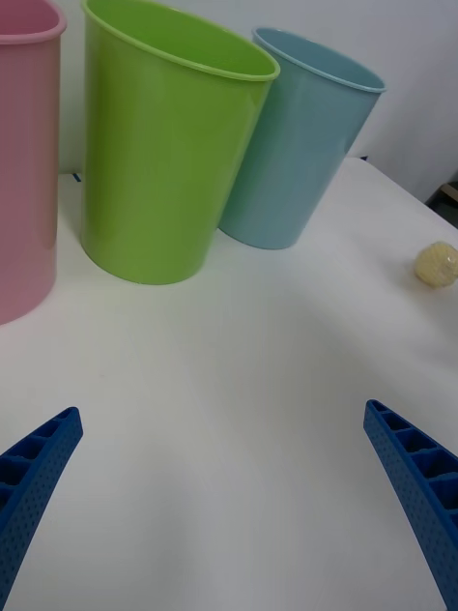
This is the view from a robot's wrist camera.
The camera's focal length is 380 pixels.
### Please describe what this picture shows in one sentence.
The picture shows a pink, a green and a light blue bin standing on a white surface, with a small, pale yellow, crumpled-looking ball to the right and two blue gripper fingers in the foreground.

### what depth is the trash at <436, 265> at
~54.7 cm

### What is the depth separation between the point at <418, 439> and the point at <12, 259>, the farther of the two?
~13.7 cm

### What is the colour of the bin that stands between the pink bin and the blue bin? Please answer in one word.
Green

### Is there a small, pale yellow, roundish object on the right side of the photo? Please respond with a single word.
Yes

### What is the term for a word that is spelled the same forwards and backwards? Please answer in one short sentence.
Such a word is called a palindrome.

